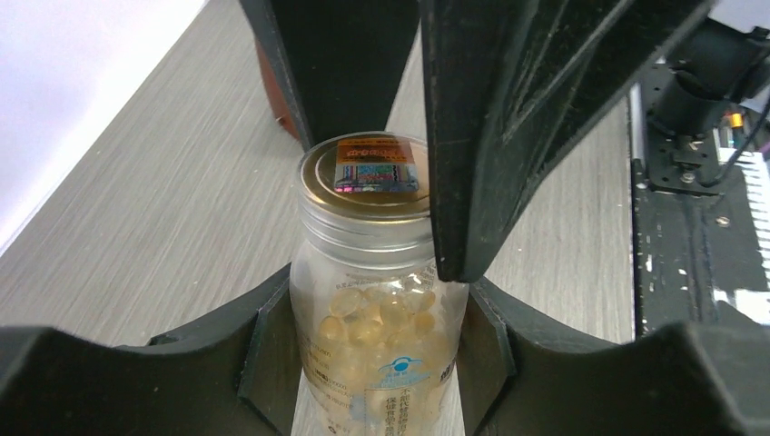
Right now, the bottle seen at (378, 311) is 0.054 meters from the gripper tips.
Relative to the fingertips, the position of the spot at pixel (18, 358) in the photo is lower.
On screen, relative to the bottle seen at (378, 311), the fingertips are higher.
